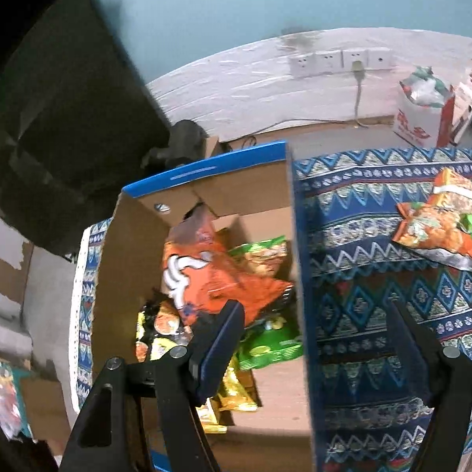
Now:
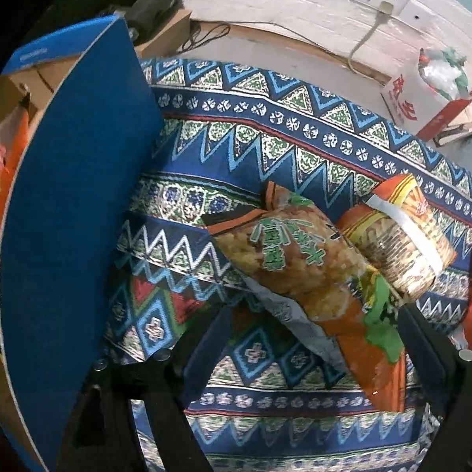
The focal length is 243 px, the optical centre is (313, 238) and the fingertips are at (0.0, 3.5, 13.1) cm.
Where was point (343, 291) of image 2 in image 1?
[456, 231]
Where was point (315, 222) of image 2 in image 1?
[428, 211]
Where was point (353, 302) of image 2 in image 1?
[462, 233]
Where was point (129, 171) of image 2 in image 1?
[302, 232]
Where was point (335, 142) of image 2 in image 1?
[401, 172]
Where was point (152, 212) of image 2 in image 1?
[329, 245]
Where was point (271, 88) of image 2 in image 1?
[354, 159]
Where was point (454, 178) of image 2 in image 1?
[469, 156]
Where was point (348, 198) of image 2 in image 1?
[424, 196]
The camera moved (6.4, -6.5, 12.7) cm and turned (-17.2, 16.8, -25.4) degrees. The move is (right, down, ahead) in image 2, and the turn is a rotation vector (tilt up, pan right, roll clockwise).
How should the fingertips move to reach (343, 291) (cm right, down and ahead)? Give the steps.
Match in image 1: (456, 231)
Lens distortion: too large to triangulate
Depth ~ 13.0 cm
Right of the camera = (x - centre x) * depth / focal length = (343 - 313) * 13.0 / 243 = 1.6 cm
Down from the camera = (y - centre y) * depth / focal length = (291 - 238) * 13.0 / 243 = 2.8 cm
From the fingertips = (right, down, depth) - fingertips = (1.6, 2.8, 13.0) - (0.0, 3.5, 13.1) = (1.6, -0.7, -0.1) cm
Is that point where the fingertips would close? yes
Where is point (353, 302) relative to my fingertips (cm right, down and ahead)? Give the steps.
Match in image 1: (462, 233)
Lens distortion: too large to triangulate
Depth ~ 12.9 cm
Right of the camera = (x - centre x) * depth / focal length = (353 - 313) * 12.9 / 243 = 2.1 cm
Down from the camera = (y - centre y) * depth / focal length = (302 - 238) * 12.9 / 243 = 3.4 cm
From the fingertips = (right, down, depth) - fingertips = (2.1, 3.4, 12.9) - (0.0, 3.5, 13.1) = (2.1, -0.1, -0.2) cm
Is that point where the fingertips would close? maybe
